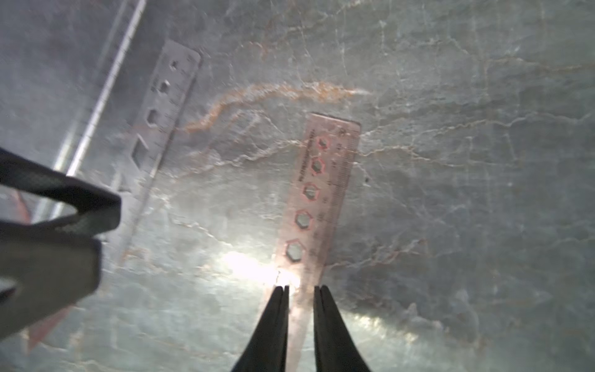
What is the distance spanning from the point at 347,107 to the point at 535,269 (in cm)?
12.0

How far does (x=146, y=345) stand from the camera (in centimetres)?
14.9

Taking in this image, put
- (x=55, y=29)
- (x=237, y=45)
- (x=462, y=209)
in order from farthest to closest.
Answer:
1. (x=55, y=29)
2. (x=237, y=45)
3. (x=462, y=209)

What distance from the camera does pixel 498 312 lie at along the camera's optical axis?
0.104 meters

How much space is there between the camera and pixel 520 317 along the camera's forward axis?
102 mm

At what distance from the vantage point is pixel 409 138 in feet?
0.376

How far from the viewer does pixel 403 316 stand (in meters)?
0.114

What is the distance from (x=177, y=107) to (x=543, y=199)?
0.715 ft

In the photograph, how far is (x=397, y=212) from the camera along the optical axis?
4.53 inches

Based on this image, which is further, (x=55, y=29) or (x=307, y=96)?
(x=55, y=29)

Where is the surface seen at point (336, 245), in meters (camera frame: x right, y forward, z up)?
(0.023, 0.122, -0.035)

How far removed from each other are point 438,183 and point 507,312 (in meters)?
0.067

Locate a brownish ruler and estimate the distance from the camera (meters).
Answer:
(324, 180), 0.124 meters

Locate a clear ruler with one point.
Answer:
[164, 106]

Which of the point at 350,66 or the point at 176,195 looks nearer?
the point at 350,66

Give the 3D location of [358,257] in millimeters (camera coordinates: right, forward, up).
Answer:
(35, 119, -40)

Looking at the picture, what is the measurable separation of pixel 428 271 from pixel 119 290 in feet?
0.690

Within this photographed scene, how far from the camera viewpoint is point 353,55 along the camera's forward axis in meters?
0.122

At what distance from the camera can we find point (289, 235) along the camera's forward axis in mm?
128
